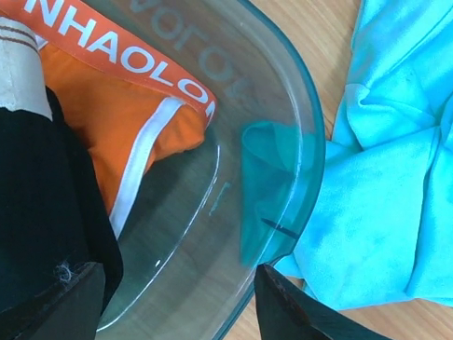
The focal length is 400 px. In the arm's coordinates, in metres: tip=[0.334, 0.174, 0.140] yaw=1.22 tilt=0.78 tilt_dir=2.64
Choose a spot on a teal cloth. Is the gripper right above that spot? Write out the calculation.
Teal cloth: at (452, 219)
Where the gripper would land: (158, 232)
Error right in the image ≈ 0.188 m
Error up in the image ≈ 0.010 m
Image right, in the arm's axes = (cos(yaw), sin(yaw)) = (cos(1.22), sin(1.22)) = (0.344, 0.939)
Image up, in the arm's axes = (-sin(yaw), cos(yaw)) = (-0.939, 0.344)
Move = error right * image right + error up * image up = 0.188 * (0.344, 0.939) + 0.010 * (-0.939, 0.344) = (0.055, 0.180) m
New position = tip + move = (0.334, 0.174) + (0.055, 0.180) = (0.389, 0.354) m
Length of the move = sqrt(0.055^2 + 0.180^2) = 0.188 m
Lined up (within 0.02 m)? 0.188 >= 0.02, so no
